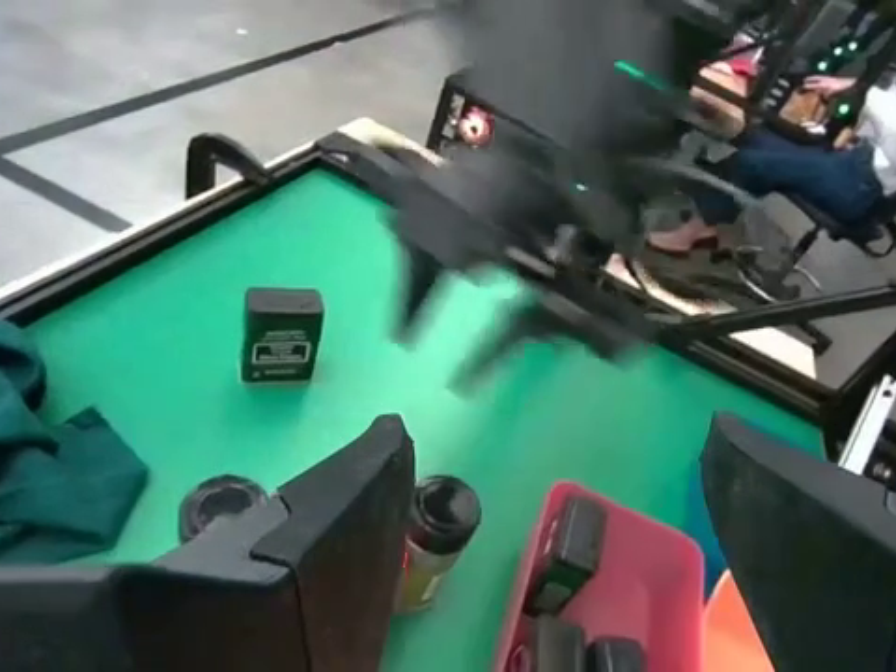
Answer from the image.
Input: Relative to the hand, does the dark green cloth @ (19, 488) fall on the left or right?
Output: left
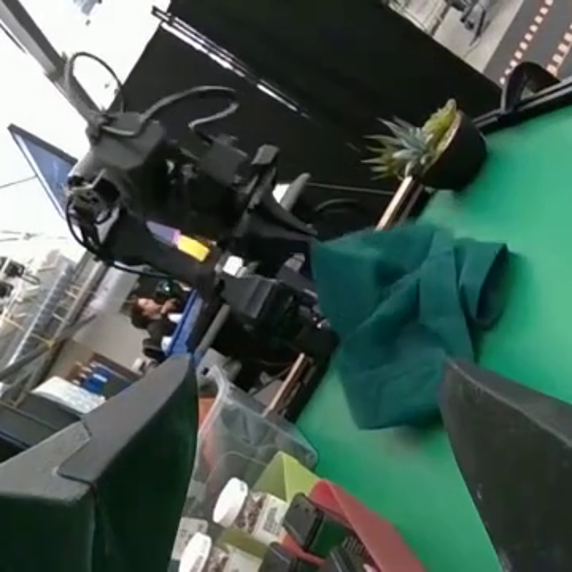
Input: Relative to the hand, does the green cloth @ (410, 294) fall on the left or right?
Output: right
